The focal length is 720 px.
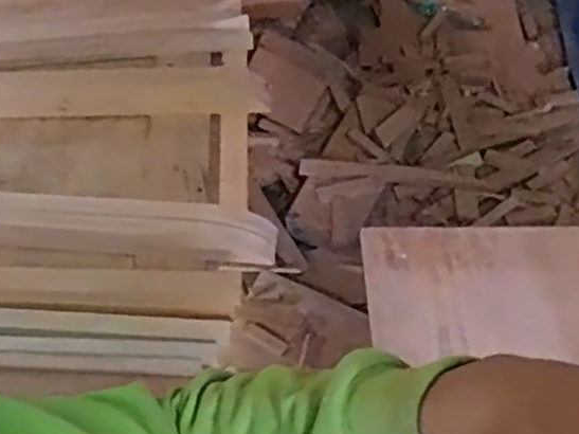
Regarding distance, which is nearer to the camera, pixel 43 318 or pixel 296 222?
pixel 43 318

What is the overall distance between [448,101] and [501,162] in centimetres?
25.0

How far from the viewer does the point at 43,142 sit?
1047 mm

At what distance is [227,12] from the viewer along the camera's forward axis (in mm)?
1158

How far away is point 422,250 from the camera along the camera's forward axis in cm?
85.6

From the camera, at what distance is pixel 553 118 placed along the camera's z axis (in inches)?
79.67

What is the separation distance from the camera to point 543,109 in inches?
80.40

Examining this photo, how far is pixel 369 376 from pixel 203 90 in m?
0.81

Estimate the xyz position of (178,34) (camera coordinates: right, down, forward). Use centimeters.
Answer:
(-17.7, -28.8, 113.2)

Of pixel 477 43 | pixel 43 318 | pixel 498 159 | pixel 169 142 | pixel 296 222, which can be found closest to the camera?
pixel 43 318

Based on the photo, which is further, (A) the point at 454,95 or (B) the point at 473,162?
(A) the point at 454,95

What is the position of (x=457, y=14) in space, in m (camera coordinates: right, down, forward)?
(0.502, -0.612, 2.250)

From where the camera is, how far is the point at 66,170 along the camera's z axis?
1.03m

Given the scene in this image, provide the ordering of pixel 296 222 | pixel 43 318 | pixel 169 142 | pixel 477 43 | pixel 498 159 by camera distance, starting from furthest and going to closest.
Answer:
pixel 477 43
pixel 498 159
pixel 296 222
pixel 169 142
pixel 43 318

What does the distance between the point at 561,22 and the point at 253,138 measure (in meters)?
1.15

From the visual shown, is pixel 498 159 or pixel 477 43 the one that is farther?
pixel 477 43

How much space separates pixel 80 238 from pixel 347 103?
1.16m

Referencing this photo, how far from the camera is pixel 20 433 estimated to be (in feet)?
0.97

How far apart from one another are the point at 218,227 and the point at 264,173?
1014 mm

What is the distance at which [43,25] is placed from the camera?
1.16 m

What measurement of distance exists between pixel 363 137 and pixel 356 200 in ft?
0.59

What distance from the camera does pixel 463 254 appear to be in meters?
0.85

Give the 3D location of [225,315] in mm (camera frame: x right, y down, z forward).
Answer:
(-75, 114, 826)
